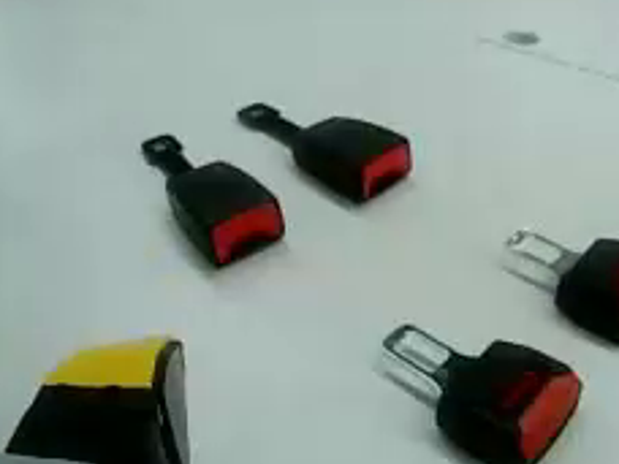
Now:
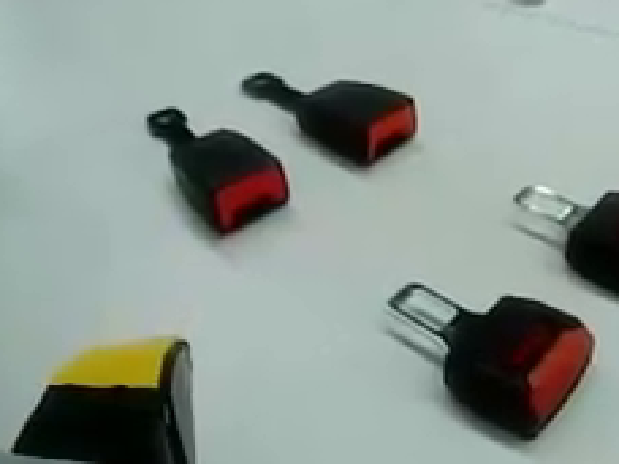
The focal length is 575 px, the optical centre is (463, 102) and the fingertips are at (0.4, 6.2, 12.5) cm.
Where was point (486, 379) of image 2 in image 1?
[478, 421]
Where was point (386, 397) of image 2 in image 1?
[379, 436]
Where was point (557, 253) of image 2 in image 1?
[548, 298]
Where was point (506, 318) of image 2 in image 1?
[497, 362]
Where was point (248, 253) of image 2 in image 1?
[243, 288]
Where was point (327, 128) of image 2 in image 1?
[322, 165]
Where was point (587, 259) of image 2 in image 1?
[577, 304]
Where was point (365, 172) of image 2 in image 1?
[360, 210]
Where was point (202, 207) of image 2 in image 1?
[197, 239]
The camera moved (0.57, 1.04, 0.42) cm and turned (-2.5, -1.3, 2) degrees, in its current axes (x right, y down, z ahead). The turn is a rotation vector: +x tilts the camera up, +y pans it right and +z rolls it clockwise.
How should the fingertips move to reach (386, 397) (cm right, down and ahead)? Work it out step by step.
Same point in image 1: (379, 436)
Lens distortion: too large to triangulate
Estimated depth ≈ 20.9 cm
Right of the camera ≈ -3.1 cm
Down from the camera ≈ 11.9 cm
From the fingertips = (right, down, depth) - fingertips = (-3.1, 11.9, 20.9) - (0.4, 6.2, 12.5) = (-3.5, 5.7, 8.4) cm
Between the fingers? no
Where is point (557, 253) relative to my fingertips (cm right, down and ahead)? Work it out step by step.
Same point in image 1: (548, 298)
Lens distortion: too large to triangulate
Estimated depth ≈ 28.9 cm
Right of the camera ≈ 4.9 cm
Down from the camera ≈ 7.9 cm
From the fingertips = (right, down, depth) - fingertips = (4.9, 7.9, 28.9) - (0.4, 6.2, 12.5) = (4.5, 1.7, 16.4) cm
Between the fingers? no
